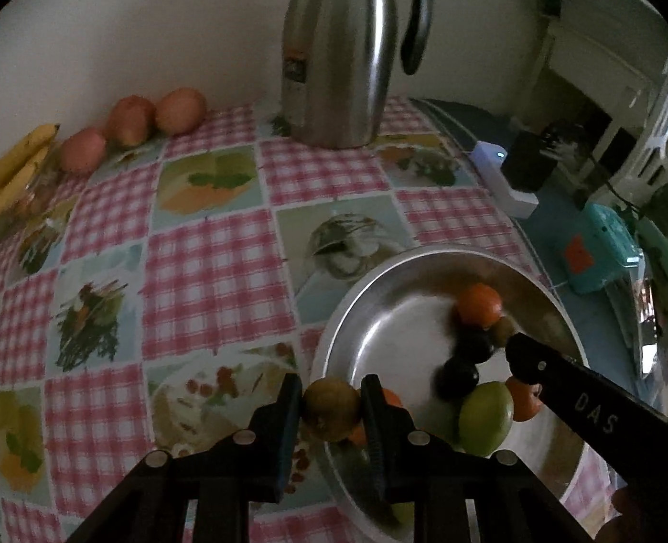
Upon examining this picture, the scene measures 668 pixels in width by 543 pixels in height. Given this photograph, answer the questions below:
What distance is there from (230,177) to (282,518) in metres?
0.31

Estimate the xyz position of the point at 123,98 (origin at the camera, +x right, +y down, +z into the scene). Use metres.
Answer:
(-0.314, -0.277, 0.302)

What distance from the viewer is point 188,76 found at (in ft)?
1.07

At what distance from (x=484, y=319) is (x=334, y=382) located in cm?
14.5

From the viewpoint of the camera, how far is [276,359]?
0.20m

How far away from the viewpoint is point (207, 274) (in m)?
0.23

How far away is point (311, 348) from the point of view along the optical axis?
0.668 feet

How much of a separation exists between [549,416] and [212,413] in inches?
10.73

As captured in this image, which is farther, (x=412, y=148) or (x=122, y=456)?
(x=412, y=148)

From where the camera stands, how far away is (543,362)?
0.11 metres

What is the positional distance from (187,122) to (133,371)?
32.4 cm

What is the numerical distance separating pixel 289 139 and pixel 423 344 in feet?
0.93

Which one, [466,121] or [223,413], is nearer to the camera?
[223,413]

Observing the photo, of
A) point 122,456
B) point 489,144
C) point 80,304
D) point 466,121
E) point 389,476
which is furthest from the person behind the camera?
point 466,121

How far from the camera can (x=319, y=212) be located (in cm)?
27.3

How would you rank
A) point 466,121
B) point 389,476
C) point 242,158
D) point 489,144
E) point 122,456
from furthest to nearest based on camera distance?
point 466,121 → point 489,144 → point 242,158 → point 122,456 → point 389,476

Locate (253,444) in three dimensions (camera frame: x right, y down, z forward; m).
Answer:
(-0.022, 0.047, 0.068)

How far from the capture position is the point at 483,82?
44.5 cm

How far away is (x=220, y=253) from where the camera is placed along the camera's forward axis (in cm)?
24.0

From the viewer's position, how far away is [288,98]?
30.2 cm

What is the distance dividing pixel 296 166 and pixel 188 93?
206mm

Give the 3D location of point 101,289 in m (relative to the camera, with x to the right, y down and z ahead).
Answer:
(-0.216, 0.010, 0.210)
